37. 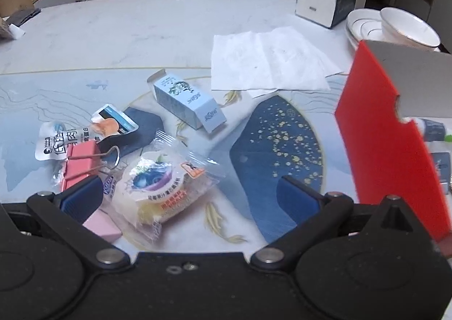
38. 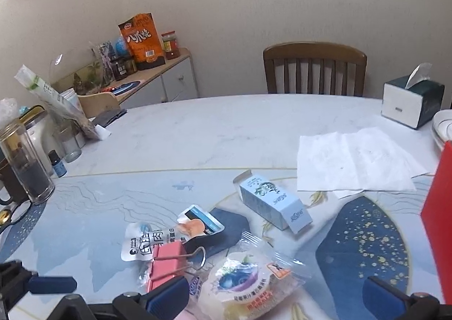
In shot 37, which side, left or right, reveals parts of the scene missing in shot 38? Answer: right
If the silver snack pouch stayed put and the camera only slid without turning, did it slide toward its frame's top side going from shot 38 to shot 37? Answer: no
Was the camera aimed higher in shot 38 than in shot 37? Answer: yes
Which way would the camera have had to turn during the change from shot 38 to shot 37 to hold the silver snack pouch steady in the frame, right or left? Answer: left
